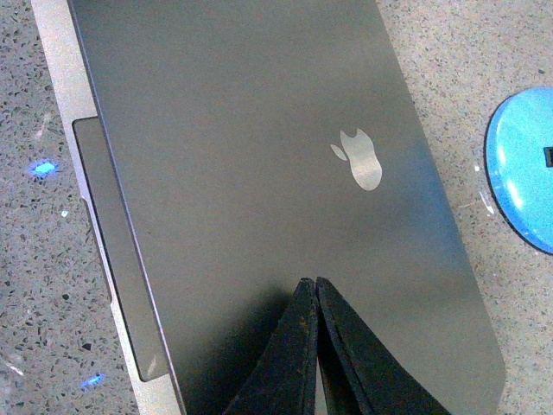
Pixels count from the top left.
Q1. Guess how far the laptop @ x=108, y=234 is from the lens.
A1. Approx. 6.6 inches.

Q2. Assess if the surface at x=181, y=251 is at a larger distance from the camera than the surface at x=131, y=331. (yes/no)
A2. No.

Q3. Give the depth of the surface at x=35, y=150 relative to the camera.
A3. Approx. 6.7 inches.

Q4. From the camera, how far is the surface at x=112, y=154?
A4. Approx. 3.2 inches.

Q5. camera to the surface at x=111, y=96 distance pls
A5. Approx. 3.3 inches.

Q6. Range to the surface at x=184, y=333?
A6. Approx. 3.2 inches.

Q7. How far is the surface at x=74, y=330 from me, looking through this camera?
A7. Approx. 6.3 inches.

